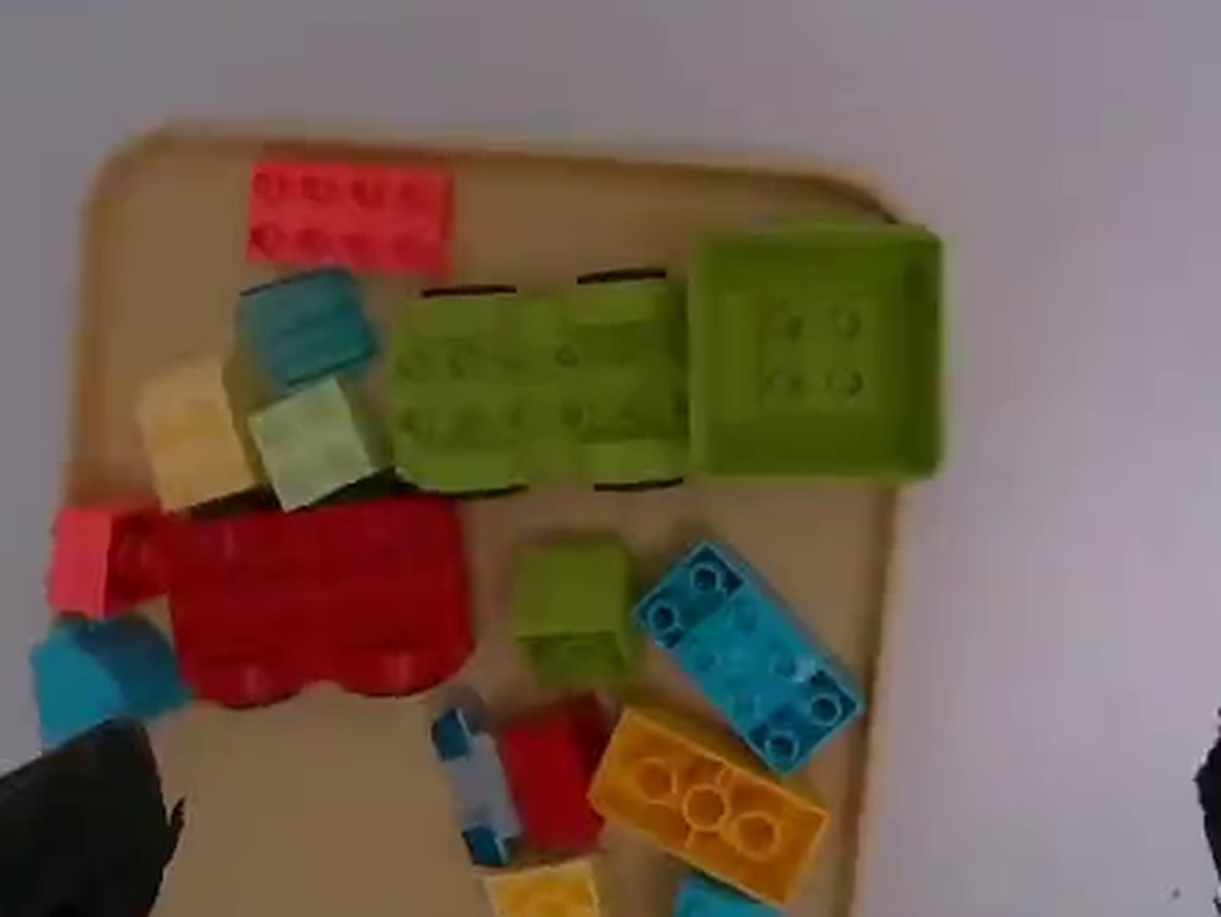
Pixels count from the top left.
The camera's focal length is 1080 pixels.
What's your best estimate of how long the red brick at [352, 219] is?
6.6 cm
Give an estimate of the distance between the green truck at [537, 388] and the blue brick at [747, 655].
9.6 cm
Can you estimate how wide the small green brick at [573, 614] actually is?
3.5 cm
longest dimension the orange brick at [711, 799]
6.5 cm
What is the true length of the blue brick at [747, 655], not its size in pixels?
6.5 cm
